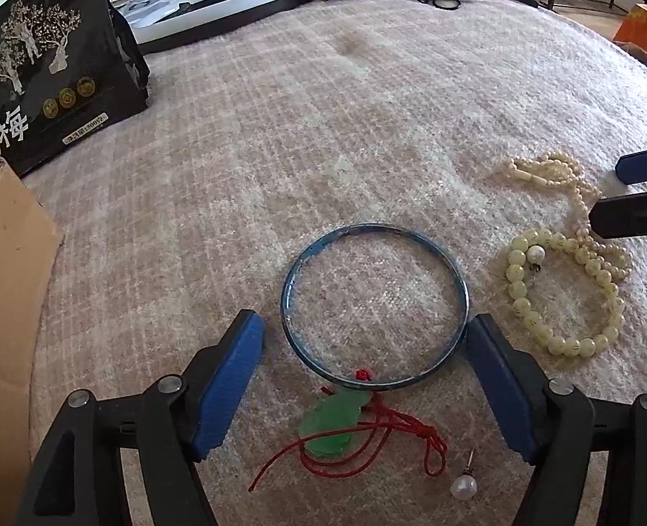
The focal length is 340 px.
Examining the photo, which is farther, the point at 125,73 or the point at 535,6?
the point at 535,6

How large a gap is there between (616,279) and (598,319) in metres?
0.027

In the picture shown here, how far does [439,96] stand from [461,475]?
0.207 meters

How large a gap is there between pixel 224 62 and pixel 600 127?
1.000 ft

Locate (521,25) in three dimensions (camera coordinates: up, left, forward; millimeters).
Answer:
(263, -217, 263)

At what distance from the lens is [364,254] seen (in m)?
0.139

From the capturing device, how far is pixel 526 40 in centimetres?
24.1

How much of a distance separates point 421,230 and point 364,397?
0.074 meters

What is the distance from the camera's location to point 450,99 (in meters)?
0.189

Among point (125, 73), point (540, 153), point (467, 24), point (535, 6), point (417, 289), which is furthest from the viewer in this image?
point (535, 6)

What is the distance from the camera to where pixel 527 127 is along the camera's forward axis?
0.562 ft

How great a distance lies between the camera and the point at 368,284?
132mm

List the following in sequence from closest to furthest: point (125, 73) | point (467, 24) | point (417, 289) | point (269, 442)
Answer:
point (269, 442) → point (417, 289) → point (125, 73) → point (467, 24)

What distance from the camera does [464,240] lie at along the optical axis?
0.449 feet

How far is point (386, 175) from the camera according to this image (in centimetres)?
16.0

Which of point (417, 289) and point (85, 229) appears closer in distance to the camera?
point (417, 289)

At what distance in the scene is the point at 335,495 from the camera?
9.4 cm

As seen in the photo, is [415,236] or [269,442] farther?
[415,236]

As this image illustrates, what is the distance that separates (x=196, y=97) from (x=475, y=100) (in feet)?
0.652

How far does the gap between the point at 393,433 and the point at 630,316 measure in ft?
0.384

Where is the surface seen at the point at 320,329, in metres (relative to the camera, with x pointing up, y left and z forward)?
(-0.025, 0.001, 0.125)

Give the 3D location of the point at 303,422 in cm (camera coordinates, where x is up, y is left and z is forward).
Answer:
(-5.4, 0.8, 10.6)

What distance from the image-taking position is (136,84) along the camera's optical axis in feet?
0.697
